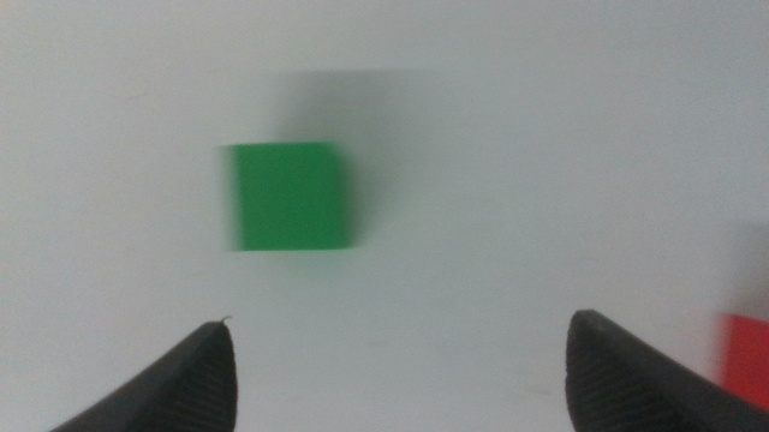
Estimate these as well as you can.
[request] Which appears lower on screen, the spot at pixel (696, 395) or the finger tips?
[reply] the spot at pixel (696, 395)
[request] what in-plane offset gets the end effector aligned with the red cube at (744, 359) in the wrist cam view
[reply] right: 16.7 cm, down: 8.9 cm
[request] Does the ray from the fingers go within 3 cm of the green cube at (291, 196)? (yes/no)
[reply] no
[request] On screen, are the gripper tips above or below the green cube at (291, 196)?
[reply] below
